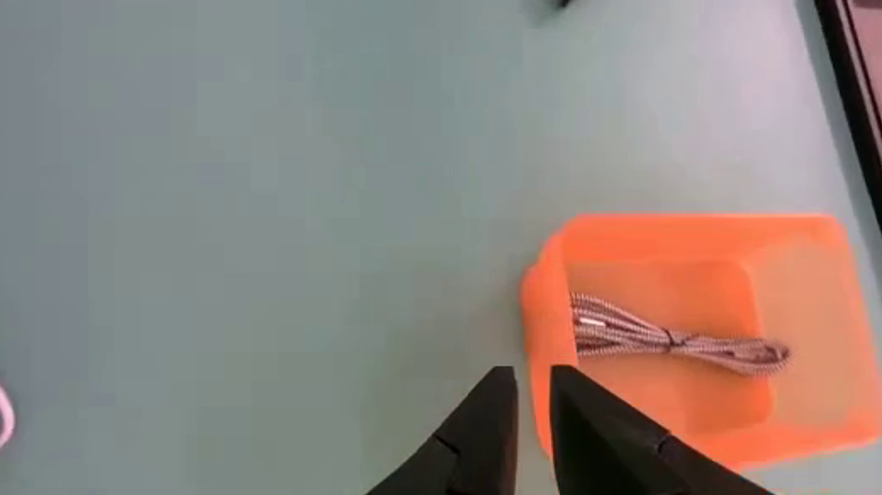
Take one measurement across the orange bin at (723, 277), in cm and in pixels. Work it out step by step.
Real size ≈ 20.1 cm
Edges: (526, 341), (870, 341)
Size in pixels = 870 - 526 = 344 px
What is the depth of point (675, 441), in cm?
7.1
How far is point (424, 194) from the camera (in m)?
0.31
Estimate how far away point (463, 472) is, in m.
0.07
